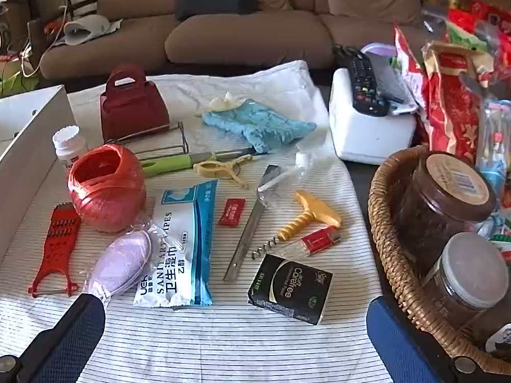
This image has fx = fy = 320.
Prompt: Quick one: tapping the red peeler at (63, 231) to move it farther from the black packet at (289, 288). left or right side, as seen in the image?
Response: right

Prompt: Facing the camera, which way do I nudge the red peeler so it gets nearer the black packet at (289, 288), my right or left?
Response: left

